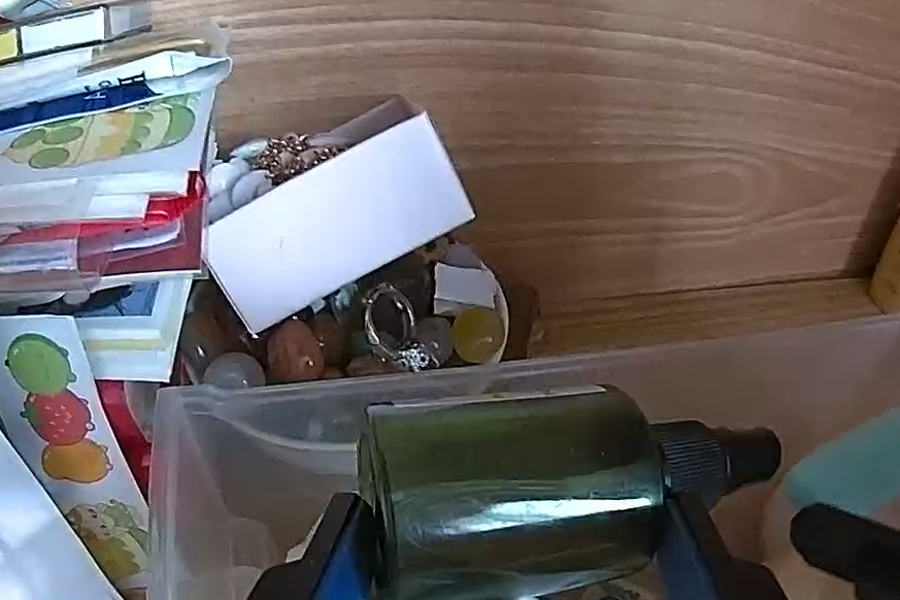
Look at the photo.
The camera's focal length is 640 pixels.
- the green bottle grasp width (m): 0.036
